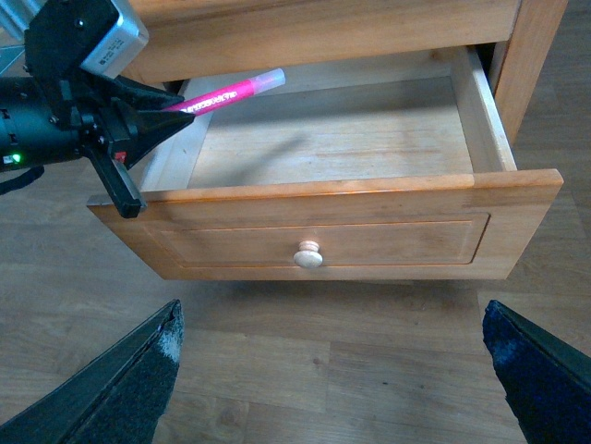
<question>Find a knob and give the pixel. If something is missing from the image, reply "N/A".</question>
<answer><308, 255></answer>
